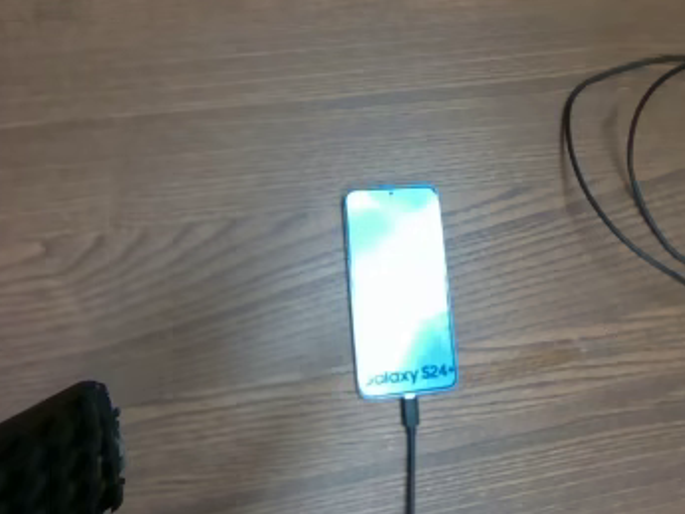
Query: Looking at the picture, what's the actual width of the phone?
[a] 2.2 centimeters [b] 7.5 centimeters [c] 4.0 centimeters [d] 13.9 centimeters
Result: [b]
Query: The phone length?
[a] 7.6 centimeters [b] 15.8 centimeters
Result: [b]
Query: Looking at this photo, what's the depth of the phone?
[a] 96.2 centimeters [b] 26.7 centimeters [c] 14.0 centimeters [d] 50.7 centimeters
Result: [d]
